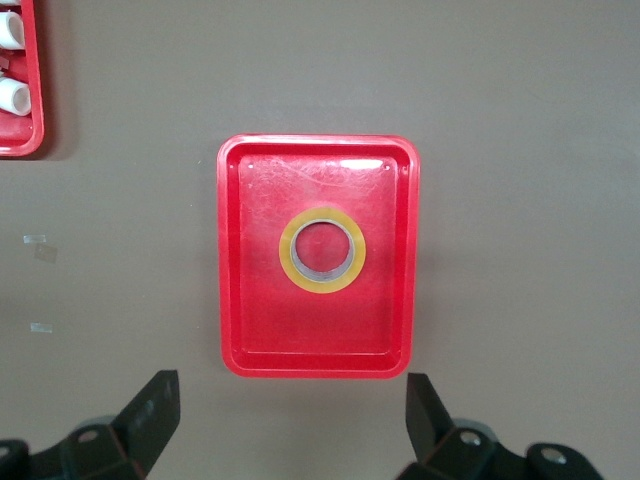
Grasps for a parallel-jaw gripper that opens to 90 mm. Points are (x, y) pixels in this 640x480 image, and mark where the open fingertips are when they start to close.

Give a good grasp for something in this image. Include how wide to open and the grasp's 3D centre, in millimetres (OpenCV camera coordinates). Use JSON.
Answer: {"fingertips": [[341, 247], [370, 247]], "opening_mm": 39, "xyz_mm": [46, 8, 526]}

